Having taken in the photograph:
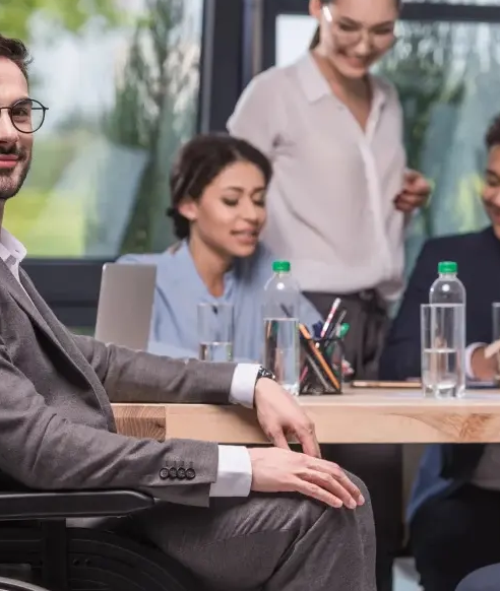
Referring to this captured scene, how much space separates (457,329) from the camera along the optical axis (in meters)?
4.95

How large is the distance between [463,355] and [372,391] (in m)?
0.19

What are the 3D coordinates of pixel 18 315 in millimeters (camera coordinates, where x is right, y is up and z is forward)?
(-317, -27, 3452)

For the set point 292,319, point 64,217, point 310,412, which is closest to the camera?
point 310,412

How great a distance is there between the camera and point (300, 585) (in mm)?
3383

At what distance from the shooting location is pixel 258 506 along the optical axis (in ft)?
11.2

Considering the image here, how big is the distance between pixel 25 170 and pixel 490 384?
6.03 ft

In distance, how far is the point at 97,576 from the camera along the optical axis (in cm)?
333

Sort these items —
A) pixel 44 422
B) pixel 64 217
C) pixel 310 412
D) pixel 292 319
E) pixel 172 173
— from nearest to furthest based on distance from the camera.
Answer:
pixel 44 422, pixel 310 412, pixel 292 319, pixel 172 173, pixel 64 217

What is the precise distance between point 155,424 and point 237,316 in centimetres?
247

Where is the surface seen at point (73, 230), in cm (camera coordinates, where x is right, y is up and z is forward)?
(-57, 21, 817)

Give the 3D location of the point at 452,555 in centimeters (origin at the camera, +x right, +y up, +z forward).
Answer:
(45, -57, 553)

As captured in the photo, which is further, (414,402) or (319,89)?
(319,89)

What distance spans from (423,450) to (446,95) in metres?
2.08

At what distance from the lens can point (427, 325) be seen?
5021 millimetres

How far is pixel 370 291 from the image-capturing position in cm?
704

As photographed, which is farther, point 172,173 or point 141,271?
point 172,173

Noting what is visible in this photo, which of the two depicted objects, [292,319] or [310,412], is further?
[292,319]

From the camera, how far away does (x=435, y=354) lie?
4732 millimetres

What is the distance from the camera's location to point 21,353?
11.3ft

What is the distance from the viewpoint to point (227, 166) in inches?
261

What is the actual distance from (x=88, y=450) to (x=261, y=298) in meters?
3.33

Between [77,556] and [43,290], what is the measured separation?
180 inches
